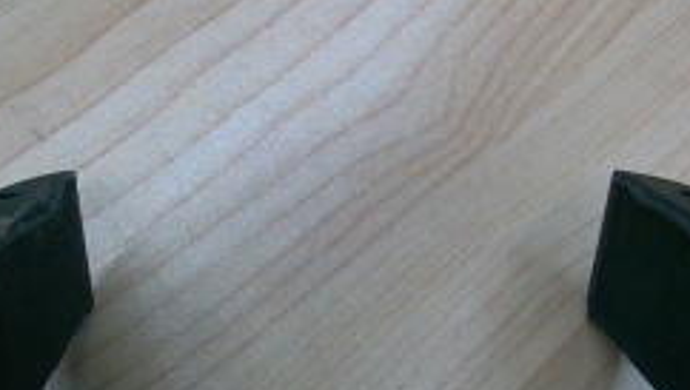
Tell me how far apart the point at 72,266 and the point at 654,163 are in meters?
0.100

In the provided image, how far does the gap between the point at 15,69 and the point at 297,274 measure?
0.067m

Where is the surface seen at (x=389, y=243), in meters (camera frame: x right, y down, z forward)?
(0.007, 0.008, 0.105)

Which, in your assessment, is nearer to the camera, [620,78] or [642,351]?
[642,351]

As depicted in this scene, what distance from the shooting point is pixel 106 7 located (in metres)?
0.122

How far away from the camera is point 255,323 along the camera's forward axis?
9.6 centimetres

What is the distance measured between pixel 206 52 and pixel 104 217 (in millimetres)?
38

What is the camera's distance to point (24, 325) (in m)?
0.070

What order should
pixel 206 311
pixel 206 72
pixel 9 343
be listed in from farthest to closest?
1. pixel 206 72
2. pixel 206 311
3. pixel 9 343

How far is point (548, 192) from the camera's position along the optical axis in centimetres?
11.2

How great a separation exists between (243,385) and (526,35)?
0.284 ft

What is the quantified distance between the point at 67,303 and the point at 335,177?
4.9cm

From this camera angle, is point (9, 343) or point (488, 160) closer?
point (9, 343)

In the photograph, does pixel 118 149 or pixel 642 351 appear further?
pixel 118 149

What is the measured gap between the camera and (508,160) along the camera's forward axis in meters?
0.114

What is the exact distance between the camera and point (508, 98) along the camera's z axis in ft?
0.393

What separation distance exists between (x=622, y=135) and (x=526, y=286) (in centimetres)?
3.7

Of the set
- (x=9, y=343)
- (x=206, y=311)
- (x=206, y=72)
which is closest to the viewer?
(x=9, y=343)

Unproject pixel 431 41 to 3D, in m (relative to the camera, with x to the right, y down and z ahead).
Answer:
(0.017, -0.030, 0.124)

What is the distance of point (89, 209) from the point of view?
10.3cm

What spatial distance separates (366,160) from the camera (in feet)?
0.365

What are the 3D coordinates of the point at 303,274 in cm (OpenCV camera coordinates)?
(-0.7, 1.3, 10.1)

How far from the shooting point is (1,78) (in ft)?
0.369
